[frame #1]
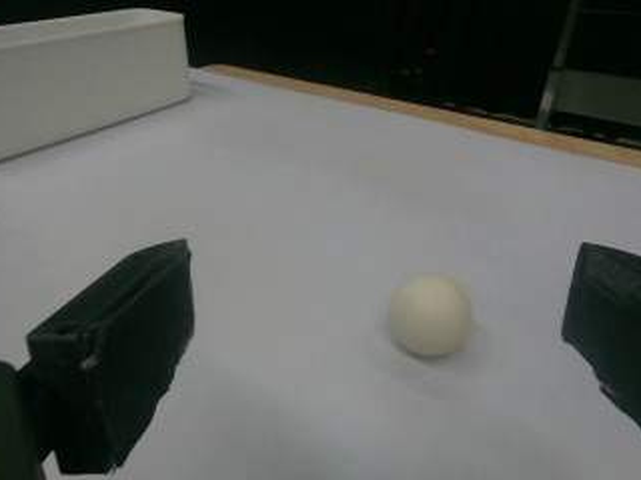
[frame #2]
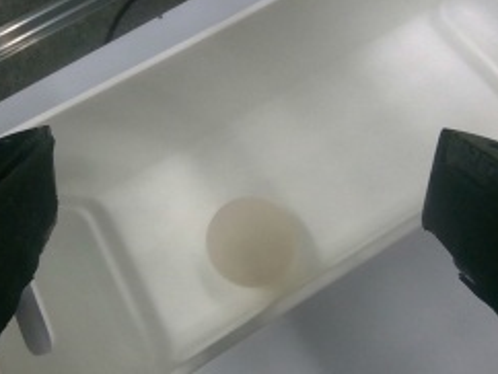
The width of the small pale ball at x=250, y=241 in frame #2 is 45 millimetres.
